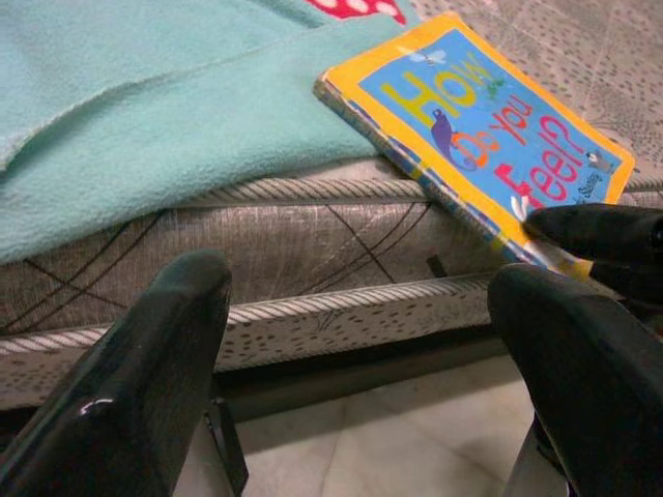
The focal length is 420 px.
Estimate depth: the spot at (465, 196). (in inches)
The camera is 9.4 in from the spot at (465, 196).

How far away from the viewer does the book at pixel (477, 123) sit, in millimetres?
It's about 281 mm away.

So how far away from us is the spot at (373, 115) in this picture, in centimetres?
Maybe 24.7 cm.

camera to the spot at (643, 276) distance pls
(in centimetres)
Roughly 20.7 cm.

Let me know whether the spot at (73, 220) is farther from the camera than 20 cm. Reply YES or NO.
NO

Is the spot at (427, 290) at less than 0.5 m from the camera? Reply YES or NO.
YES

